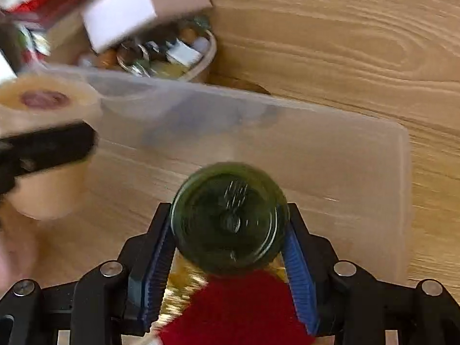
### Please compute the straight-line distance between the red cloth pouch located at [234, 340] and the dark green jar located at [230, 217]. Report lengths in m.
Roughly 0.072 m.

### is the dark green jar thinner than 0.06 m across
Yep.

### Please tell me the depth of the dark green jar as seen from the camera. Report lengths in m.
Roughly 0.102 m.

